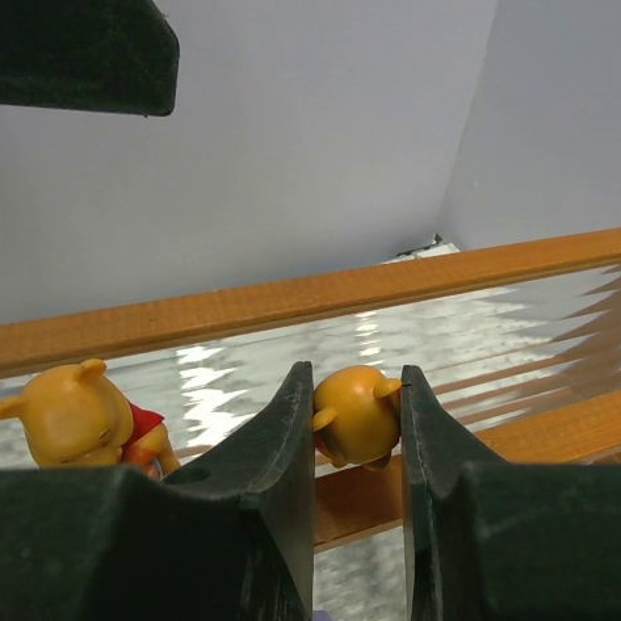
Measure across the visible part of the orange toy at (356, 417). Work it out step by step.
Physical size ≈ 2.5 cm
Edges: (355, 464), (358, 365)
Size in pixels = √((358 - 355)² + (464 - 365)²) = 99 px
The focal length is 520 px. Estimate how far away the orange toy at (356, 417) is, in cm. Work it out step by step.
Distance = focal length · physical size / size in pixels = 520 · 2.5 / 99 = 13.1 cm
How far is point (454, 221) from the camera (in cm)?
68.1
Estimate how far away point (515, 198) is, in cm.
57.7
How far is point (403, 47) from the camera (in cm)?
49.1
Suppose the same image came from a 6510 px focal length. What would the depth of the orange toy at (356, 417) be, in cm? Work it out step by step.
Distance = focal length · physical size / size in pixels = 6510 · 2.5 / 99 = 164.4 cm
